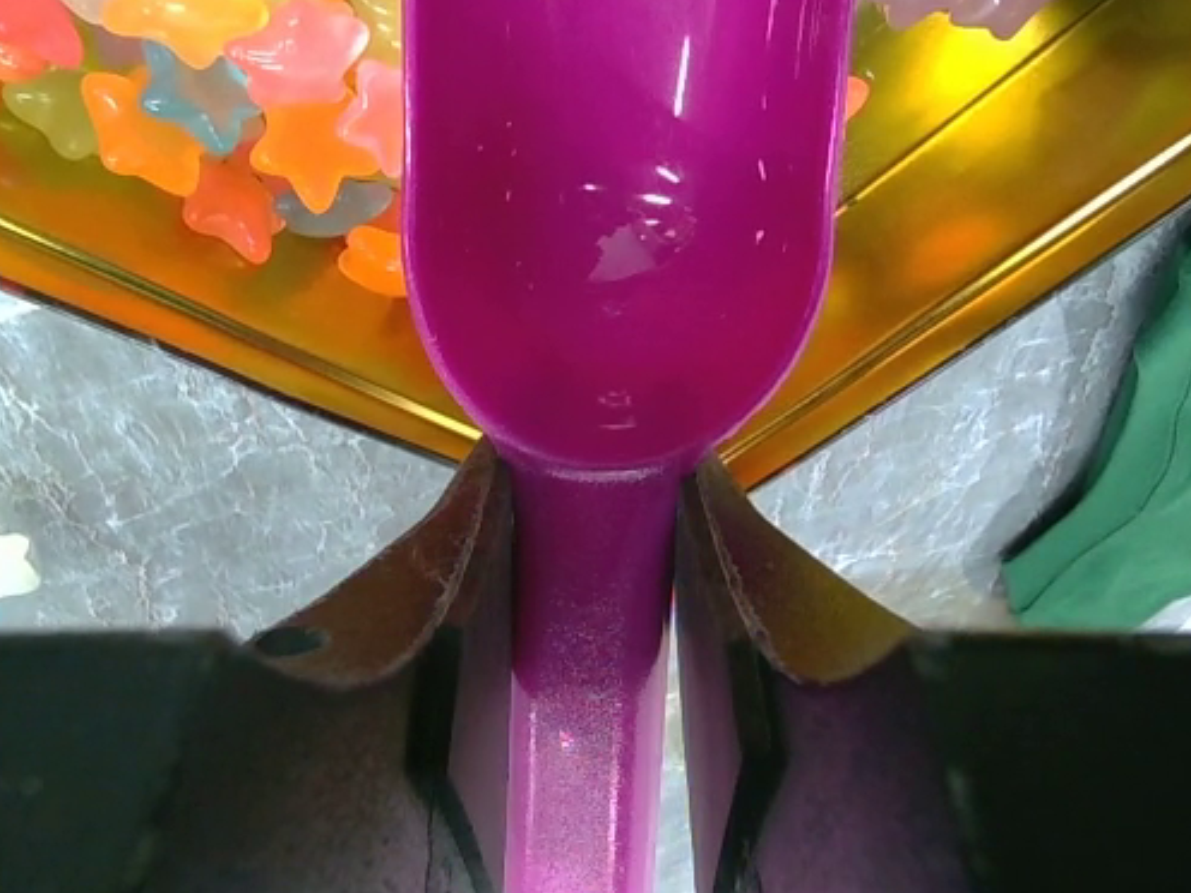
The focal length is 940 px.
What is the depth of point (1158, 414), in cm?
32.5
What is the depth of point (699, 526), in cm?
10.5
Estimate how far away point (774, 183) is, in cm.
11.8
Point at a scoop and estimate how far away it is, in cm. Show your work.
Location: (625, 66)
Edges: (421, 328), (808, 328)
Size in pixels = 808 − 421 = 387 px
Physical size ≈ 4.9 cm
Depth = focal length × physical size / size in pixels = 940 × 4.9 / 387 = 11.9 cm
